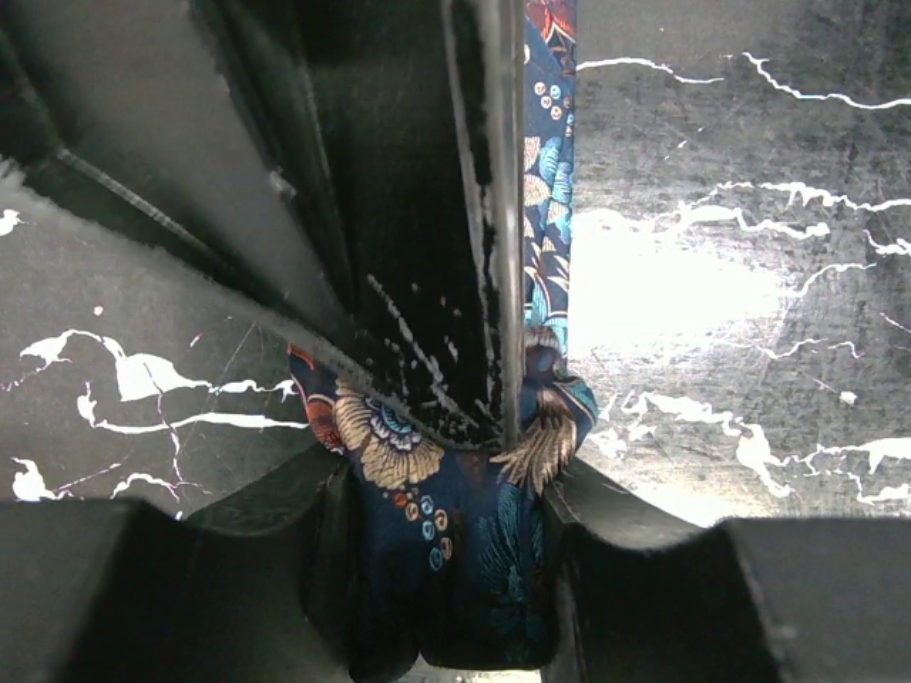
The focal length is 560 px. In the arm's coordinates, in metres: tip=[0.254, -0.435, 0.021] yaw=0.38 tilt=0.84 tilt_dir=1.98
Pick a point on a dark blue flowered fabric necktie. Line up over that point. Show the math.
Dark blue flowered fabric necktie: at (453, 589)
Spot straight below the gripper: (450, 418)
Gap right in the picture: about 0.003 m
Gap up in the picture: about -0.023 m
Picture right, in the arm's axes = (cos(yaw), sin(yaw)) = (cos(0.38), sin(0.38)) = (0.929, 0.371)
Picture up, in the arm's axes = (-sin(yaw), cos(yaw)) = (-0.371, 0.929)
Move = gap right * picture right + gap up * picture up = 0.003 * (0.929, 0.371) + (-0.023) * (-0.371, 0.929) = (0.011, -0.020) m
Target = tip + move = (0.254, -0.435) + (0.011, -0.020) = (0.265, -0.455) m
Length of the move = sqrt(0.011^2 + (-0.020)^2) = 0.023 m
Lined up before the move (within 0.02 m)? 0.023 >= 0.02, so no
